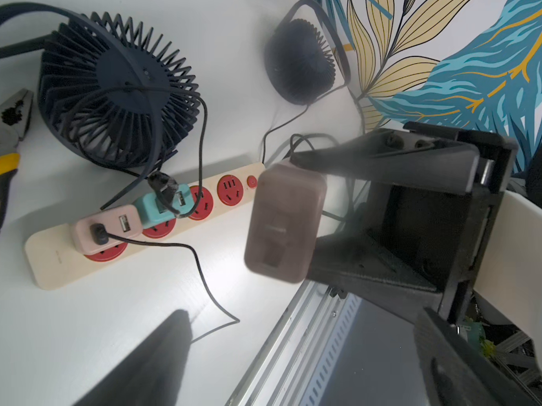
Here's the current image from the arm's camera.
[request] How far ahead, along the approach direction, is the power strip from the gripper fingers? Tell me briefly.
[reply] Close to 9.3cm.
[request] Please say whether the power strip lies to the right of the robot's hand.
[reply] No.
